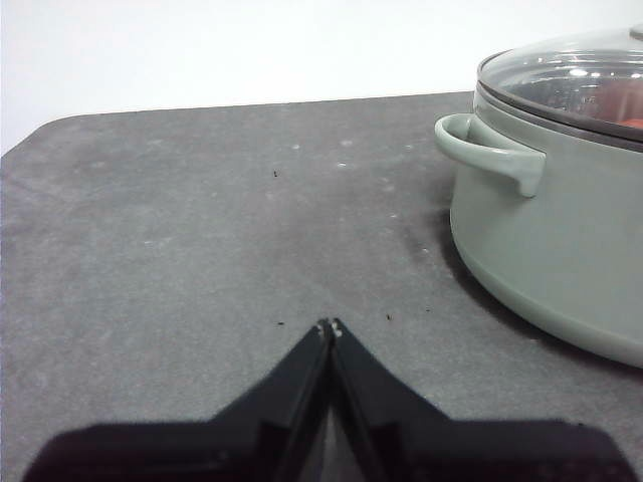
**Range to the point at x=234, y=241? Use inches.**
15.8 in

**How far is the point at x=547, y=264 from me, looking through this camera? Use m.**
0.250 m

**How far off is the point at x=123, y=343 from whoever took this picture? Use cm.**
29.9 cm

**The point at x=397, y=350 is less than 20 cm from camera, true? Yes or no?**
no

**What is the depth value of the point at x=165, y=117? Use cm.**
70.6 cm

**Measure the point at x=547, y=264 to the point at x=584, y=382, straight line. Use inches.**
2.9 in

